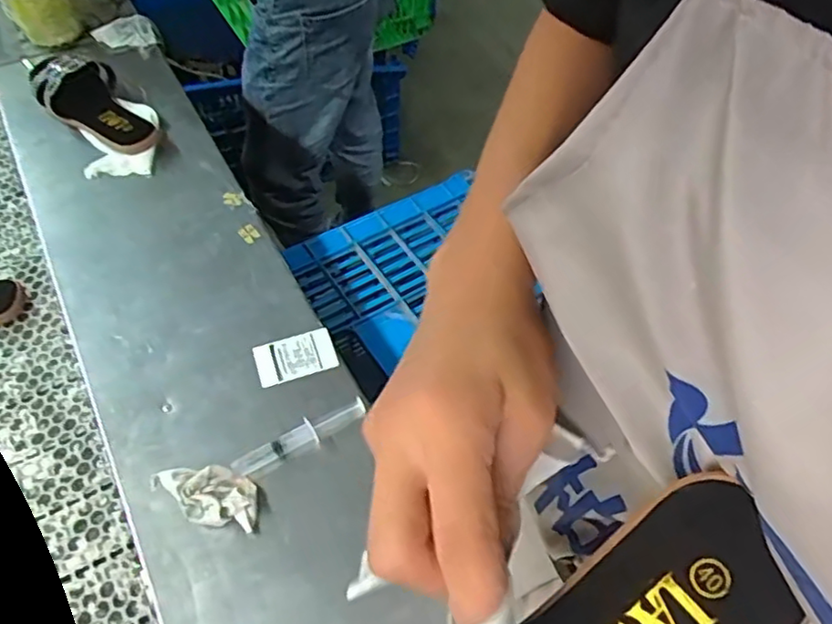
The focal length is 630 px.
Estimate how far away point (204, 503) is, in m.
0.547
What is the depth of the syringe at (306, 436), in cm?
59.3
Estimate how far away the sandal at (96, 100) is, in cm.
85.1
